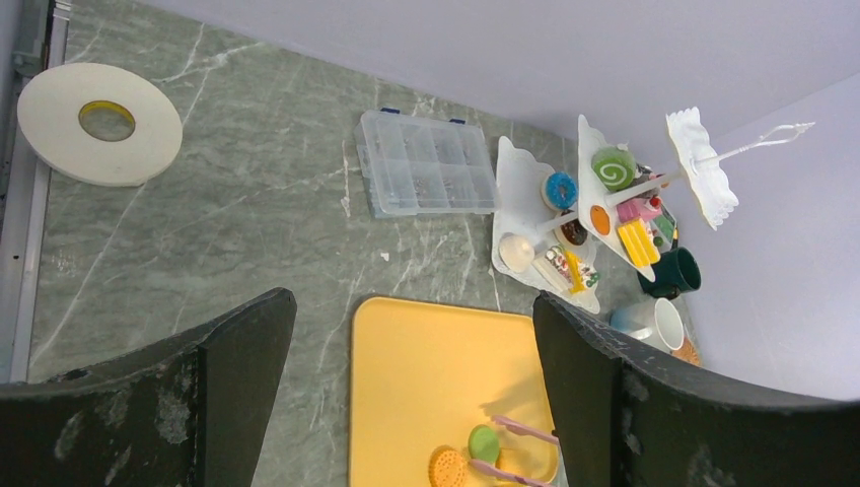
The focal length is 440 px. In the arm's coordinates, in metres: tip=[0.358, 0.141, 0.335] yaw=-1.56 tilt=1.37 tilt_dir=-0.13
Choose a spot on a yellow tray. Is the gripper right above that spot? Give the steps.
Yellow tray: at (446, 362)
Where the gripper would land: (223, 390)
Gap right in the picture ≈ 0.252 m
Gap up in the picture ≈ 0.052 m
Picture right, in the arm's axes = (cos(yaw), sin(yaw)) = (cos(-1.56), sin(-1.56)) = (0.011, -1.000)
Picture up, in the arm's axes = (-sin(yaw), cos(yaw)) = (1.000, 0.011)
Move = gap right * picture right + gap up * picture up = 0.252 * (0.011, -1.000) + 0.052 * (1.000, 0.011) = (0.055, -0.251) m
New position = tip + move = (0.358, 0.141) + (0.055, -0.251) = (0.413, -0.110) m
Length of the move = sqrt(0.055^2 + (-0.251)^2) = 0.257 m
Lined up (within 0.02 m)? 0.257 >= 0.02, so no
